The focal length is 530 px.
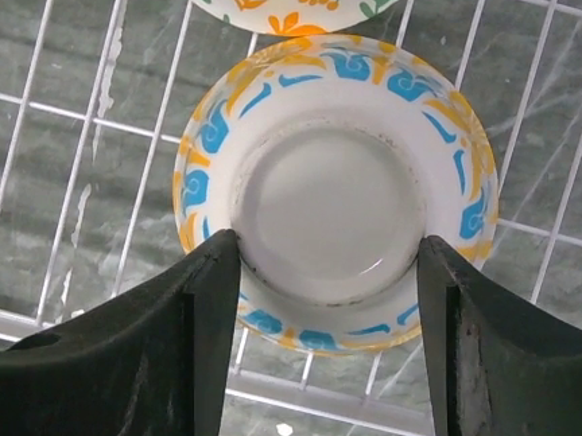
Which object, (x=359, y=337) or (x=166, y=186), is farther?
(x=166, y=186)

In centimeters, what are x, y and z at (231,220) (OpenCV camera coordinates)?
(-1.6, 0.0, 15.2)

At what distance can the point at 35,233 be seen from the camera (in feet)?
0.872

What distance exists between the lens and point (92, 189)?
0.852 ft

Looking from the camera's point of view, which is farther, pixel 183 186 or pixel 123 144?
pixel 123 144

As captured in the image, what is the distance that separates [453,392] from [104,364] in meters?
0.065

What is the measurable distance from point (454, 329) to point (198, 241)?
0.089m

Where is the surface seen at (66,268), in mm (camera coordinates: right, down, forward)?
(-106, 23, 266)

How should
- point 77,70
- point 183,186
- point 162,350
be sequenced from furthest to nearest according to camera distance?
point 77,70, point 183,186, point 162,350

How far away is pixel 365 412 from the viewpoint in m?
0.256

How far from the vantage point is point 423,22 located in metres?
0.232

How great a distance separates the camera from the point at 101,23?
249 mm

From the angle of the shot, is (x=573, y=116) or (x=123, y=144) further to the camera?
(x=123, y=144)

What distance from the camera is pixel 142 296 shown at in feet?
0.333

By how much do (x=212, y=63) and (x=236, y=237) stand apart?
126 mm

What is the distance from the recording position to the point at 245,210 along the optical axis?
148 millimetres

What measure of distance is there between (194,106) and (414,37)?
0.349 ft

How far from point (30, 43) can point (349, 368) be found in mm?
213

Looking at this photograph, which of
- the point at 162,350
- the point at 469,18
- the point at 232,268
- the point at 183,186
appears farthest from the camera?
the point at 469,18

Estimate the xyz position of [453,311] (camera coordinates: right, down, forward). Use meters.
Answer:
(0.031, 0.018, 0.100)

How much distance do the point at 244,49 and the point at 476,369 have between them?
7.72 inches

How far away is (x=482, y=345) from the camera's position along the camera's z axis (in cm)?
7.8

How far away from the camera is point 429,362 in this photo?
0.433 ft
